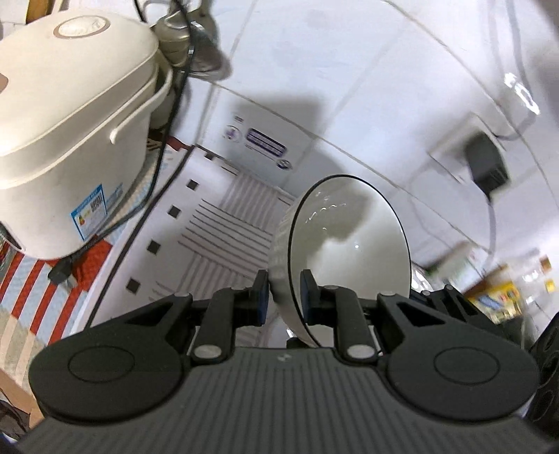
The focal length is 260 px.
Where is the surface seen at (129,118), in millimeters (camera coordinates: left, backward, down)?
(132, -187, -87)

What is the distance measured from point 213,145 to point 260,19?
209 mm

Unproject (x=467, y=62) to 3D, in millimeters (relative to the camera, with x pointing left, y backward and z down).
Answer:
(-201, -190, -170)

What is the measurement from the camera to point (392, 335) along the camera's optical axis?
0.236 feet

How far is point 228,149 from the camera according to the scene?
15.09 inches

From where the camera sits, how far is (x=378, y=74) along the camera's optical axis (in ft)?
0.80

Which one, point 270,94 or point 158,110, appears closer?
point 270,94

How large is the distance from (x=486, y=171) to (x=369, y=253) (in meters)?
0.19

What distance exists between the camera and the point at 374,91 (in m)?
0.26

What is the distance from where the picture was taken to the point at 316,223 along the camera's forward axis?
7.02 inches

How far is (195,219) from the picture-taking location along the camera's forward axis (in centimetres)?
33.4

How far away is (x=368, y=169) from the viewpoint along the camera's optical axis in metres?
0.35

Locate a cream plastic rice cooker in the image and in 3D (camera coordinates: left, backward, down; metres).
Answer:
(70, 115), at (0.136, -0.118, -0.067)

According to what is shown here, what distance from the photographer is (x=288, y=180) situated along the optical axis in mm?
406

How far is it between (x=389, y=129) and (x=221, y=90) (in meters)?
0.22

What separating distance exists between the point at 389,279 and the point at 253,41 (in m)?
0.27

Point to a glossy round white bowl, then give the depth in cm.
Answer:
(349, 244), 17.9 cm

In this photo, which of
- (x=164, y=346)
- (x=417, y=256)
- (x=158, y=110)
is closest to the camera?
(x=164, y=346)

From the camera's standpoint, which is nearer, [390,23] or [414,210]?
[390,23]
